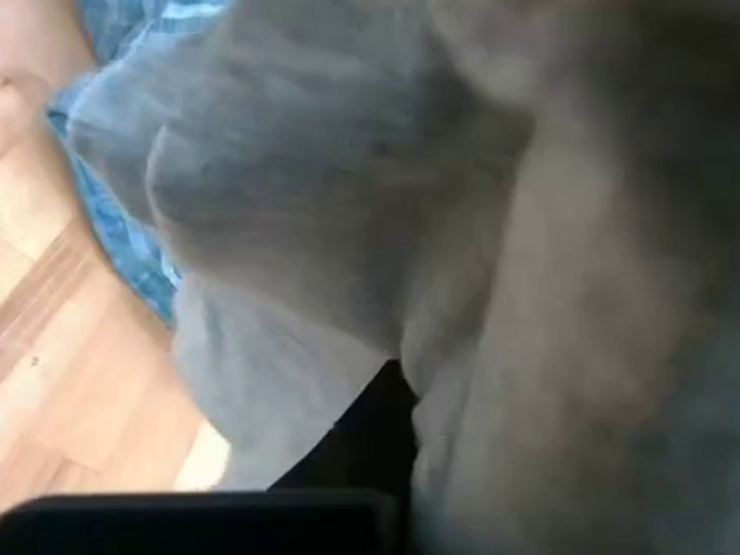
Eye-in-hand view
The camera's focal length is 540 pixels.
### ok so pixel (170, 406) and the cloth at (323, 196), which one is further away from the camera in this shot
That would be pixel (170, 406).

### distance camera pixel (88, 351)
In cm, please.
It's 30.5 cm away.

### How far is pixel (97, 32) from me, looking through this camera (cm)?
33.6 cm, roughly.

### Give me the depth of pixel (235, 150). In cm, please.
I'd estimate 9.8 cm.

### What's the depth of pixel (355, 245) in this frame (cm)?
Around 9.7 cm.

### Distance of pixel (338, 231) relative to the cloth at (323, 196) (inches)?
Best guess: 0.3 in.

